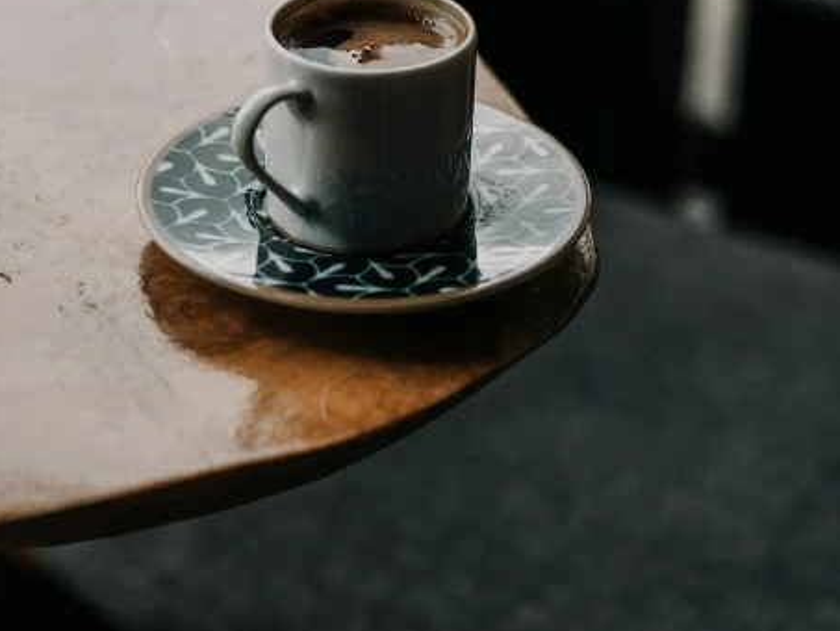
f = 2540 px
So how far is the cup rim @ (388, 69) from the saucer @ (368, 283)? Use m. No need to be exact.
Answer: 0.06
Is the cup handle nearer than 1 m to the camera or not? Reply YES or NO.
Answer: YES
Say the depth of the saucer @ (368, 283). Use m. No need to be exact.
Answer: 0.69
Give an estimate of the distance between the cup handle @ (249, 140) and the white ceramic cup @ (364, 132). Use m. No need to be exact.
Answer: 0.03
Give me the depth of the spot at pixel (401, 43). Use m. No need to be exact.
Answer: 0.74
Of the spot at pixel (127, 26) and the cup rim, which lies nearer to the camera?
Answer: cup rim
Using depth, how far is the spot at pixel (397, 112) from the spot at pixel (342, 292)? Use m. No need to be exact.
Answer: 0.05
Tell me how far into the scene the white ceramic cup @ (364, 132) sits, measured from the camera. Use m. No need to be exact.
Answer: 0.70
